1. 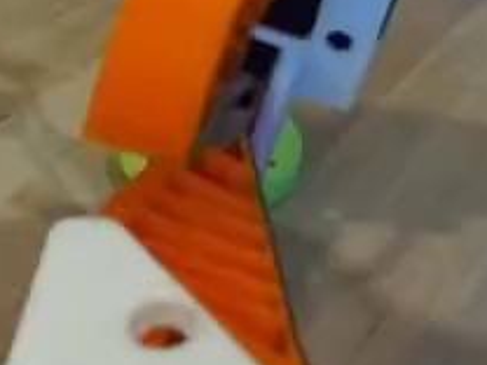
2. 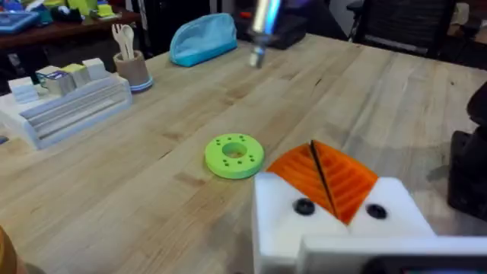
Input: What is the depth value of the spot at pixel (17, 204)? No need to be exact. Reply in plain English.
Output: About 35 centimeters from the camera.
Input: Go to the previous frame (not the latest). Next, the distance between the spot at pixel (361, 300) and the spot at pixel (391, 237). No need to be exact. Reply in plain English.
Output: Roughly 5 centimeters in a straight line.
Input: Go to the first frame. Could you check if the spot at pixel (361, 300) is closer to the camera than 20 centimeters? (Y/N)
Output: N.
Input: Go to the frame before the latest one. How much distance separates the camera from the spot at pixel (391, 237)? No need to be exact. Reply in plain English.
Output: Roughly 40 centimeters.
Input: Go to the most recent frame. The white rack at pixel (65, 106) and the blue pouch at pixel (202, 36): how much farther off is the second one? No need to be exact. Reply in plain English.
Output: Looks like 25 centimeters.
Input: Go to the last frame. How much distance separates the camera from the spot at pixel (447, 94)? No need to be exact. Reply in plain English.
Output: That's 62 centimeters.
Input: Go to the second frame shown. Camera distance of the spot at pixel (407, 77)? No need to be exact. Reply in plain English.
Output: 69 centimeters from the camera.
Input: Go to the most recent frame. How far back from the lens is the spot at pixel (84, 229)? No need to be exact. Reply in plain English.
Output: Around 32 centimeters.
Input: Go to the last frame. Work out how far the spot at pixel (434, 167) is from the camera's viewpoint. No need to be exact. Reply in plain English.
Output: The camera is 43 centimeters from the spot at pixel (434, 167).
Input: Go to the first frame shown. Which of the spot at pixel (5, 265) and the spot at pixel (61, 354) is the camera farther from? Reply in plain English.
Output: The spot at pixel (5, 265), it's more distant.
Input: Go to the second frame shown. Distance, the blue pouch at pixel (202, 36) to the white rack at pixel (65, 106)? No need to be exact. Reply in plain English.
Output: approx 38 centimeters
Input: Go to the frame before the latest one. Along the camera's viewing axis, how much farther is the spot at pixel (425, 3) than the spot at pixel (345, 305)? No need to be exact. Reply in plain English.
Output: My estimate is 21 centimeters.
